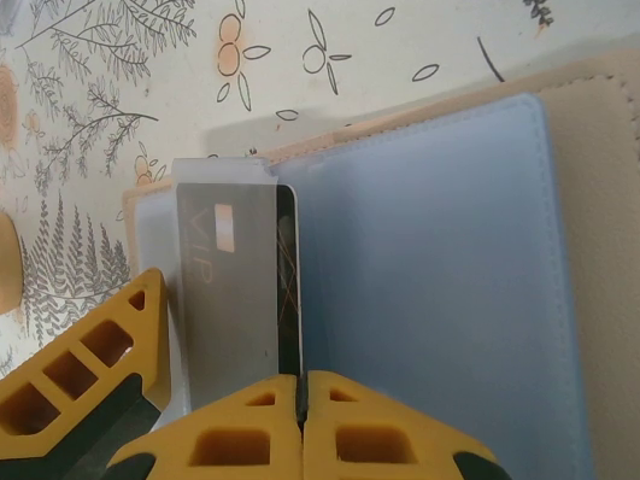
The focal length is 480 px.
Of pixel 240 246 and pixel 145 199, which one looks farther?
pixel 145 199

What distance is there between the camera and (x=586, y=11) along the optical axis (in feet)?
0.244

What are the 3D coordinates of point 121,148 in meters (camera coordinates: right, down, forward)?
(-0.075, -0.034, 0.174)

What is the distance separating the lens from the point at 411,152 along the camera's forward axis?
9.4 centimetres

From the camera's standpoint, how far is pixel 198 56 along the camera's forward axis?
0.138m

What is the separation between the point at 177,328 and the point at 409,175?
3.36 inches

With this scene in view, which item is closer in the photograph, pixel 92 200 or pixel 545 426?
pixel 545 426

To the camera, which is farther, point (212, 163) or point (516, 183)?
point (212, 163)

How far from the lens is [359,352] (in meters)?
0.108

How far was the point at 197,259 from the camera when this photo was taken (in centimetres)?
12.8

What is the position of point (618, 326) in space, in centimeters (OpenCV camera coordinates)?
(4.8, 1.4, 7.8)

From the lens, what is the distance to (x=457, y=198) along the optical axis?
0.089 meters

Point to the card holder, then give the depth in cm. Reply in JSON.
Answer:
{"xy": [444, 275], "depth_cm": 9.2}

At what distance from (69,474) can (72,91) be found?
0.158m

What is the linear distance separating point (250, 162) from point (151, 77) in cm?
7.1

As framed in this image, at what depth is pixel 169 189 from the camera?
155mm

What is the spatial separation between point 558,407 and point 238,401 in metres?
0.055

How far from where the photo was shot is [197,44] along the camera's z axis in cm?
13.8
